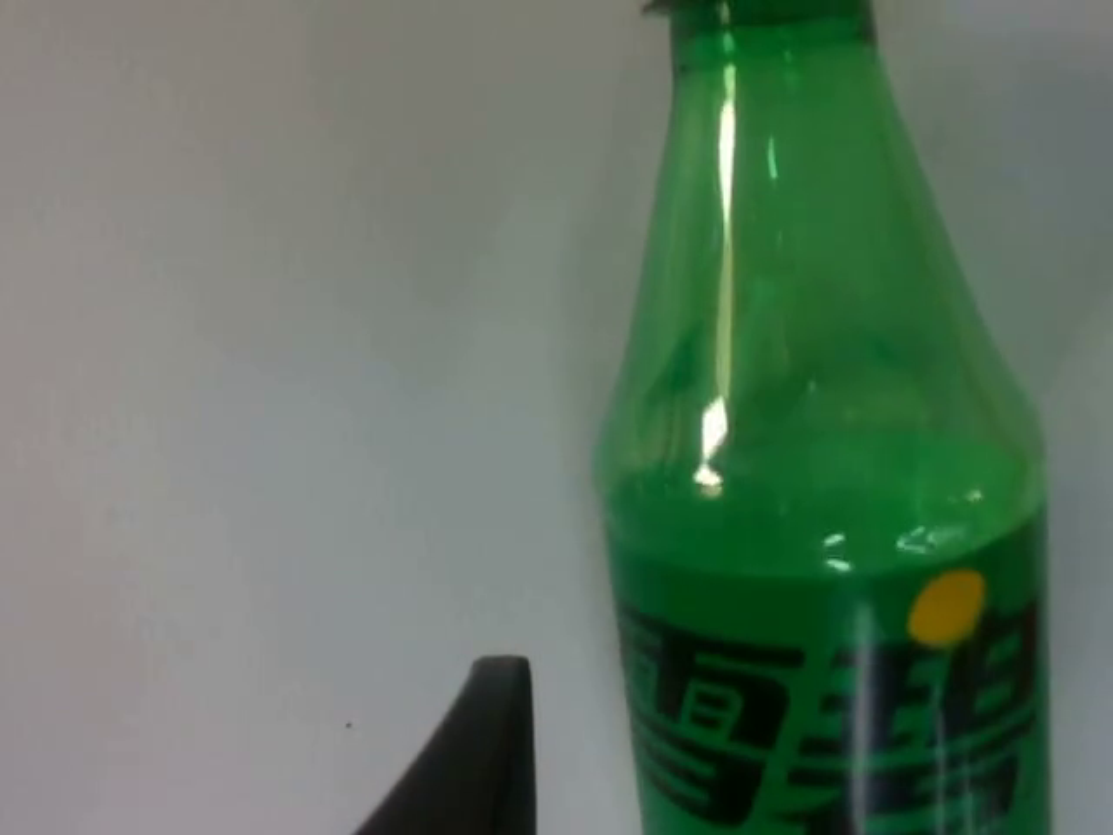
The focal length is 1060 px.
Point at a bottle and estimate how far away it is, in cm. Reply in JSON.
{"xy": [821, 651], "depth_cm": 14.2}
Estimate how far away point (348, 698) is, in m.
0.190
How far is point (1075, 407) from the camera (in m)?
0.179
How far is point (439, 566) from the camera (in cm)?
18.4
